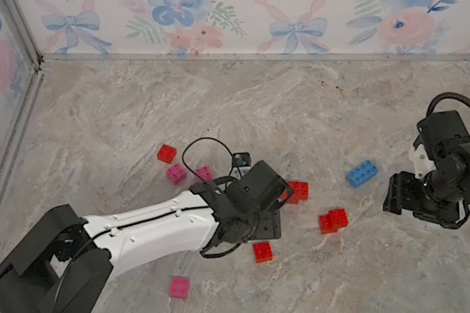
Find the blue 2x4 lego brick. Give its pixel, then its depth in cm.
(361, 174), 99.3 cm
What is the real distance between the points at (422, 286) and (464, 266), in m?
0.10
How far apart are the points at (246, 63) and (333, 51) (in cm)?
23.9
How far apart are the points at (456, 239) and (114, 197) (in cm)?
68.8
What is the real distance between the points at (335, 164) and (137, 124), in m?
0.46
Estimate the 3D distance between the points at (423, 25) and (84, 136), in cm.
86.6
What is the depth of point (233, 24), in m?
1.19
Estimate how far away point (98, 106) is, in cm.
113.3
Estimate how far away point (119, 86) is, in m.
1.17
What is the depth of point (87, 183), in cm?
101.0
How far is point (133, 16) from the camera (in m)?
1.17
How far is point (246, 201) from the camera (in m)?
0.68
